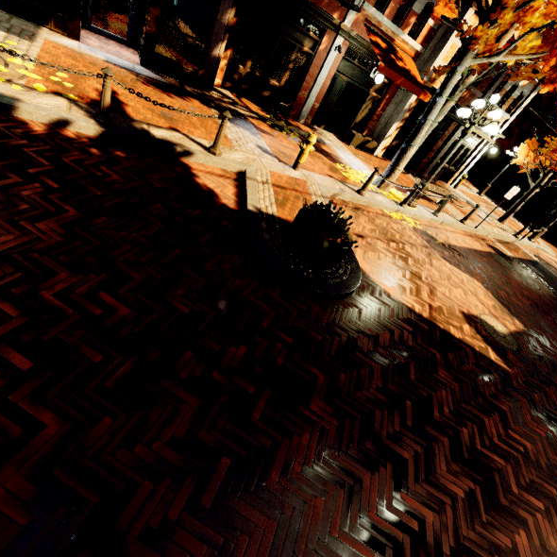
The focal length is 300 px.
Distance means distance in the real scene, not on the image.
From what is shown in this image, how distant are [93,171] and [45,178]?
66cm

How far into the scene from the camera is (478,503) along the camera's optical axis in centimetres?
326

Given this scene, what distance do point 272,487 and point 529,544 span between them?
293cm

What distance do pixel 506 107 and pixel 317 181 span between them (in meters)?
14.2

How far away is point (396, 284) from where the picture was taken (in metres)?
6.00

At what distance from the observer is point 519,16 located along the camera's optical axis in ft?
21.1

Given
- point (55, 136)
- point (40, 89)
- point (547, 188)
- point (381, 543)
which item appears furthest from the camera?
point (547, 188)

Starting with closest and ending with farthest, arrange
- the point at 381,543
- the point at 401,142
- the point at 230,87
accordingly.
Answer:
1. the point at 381,543
2. the point at 230,87
3. the point at 401,142

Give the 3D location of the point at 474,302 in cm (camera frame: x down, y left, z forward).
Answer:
(56, -464, 711)

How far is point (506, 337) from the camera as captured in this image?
21.3 feet

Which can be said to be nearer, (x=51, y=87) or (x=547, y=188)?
(x=51, y=87)

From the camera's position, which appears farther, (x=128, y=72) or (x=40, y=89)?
(x=128, y=72)

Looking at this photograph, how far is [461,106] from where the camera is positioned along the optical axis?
13837 mm

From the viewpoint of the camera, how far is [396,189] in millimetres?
11271

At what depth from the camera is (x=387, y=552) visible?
2.54 meters

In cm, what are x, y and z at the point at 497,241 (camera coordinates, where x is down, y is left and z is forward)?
(-166, -964, 1316)

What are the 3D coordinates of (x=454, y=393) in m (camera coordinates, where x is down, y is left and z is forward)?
(1.65, -2.55, 4.39)

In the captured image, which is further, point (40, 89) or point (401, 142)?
point (401, 142)

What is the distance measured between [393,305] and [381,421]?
240 centimetres

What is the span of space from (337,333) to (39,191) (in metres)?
4.15

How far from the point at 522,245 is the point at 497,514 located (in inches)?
628

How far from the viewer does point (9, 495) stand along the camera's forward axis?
6.11 feet

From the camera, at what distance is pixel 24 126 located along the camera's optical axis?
4.38 metres
